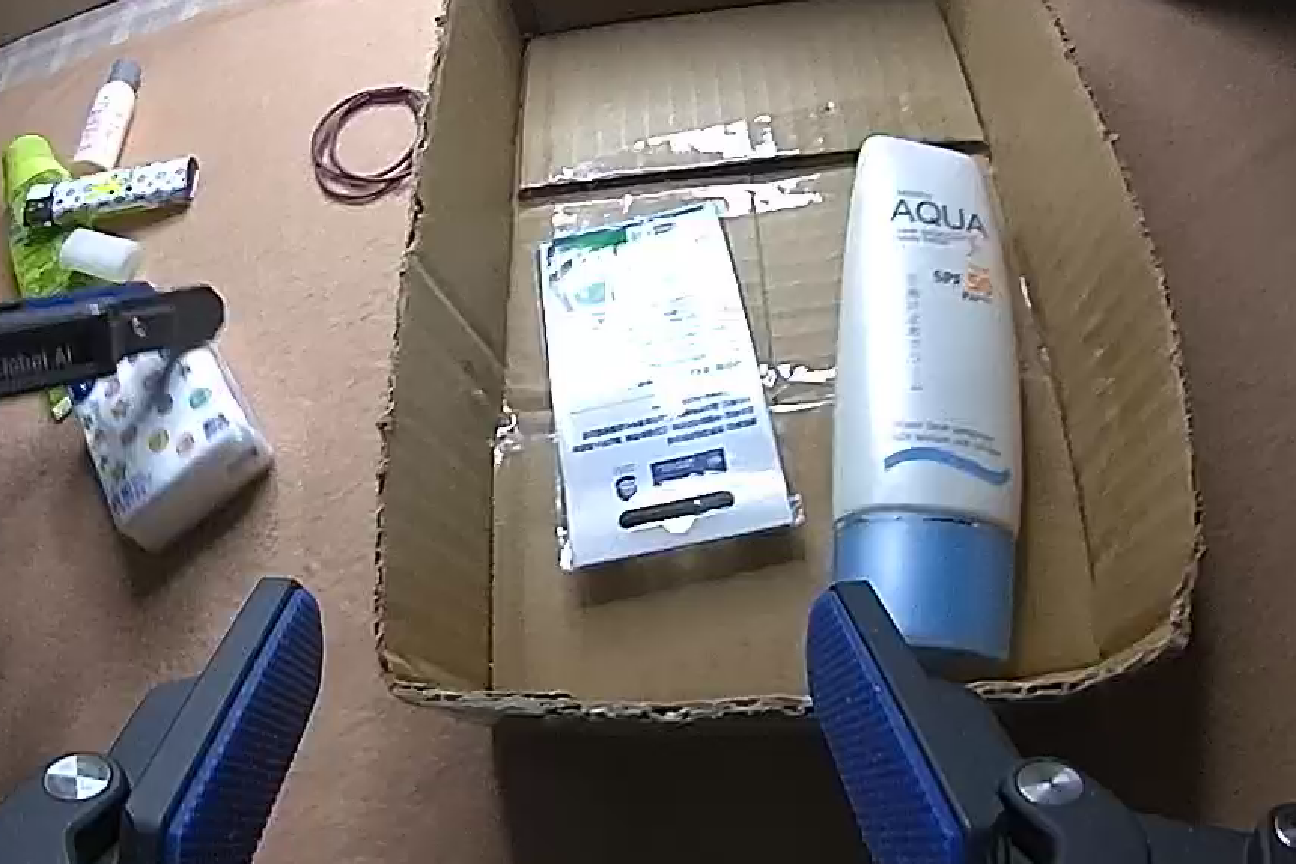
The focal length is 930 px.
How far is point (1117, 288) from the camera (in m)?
0.190
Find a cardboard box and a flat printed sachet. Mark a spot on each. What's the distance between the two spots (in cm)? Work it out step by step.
Cardboard box: at (429, 276), depth ≈ 23.4 cm
Flat printed sachet: at (663, 396), depth ≈ 24.3 cm
Gap across the image ≈ 6.7 cm
Depth gap = 24.3 - 23.4 = 0.9 cm
Distance = √(gap across the image² + depth gap²) = √(6.7² + 0.9²) = 6.8 cm
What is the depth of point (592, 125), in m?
0.309
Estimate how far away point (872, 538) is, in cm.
19.1
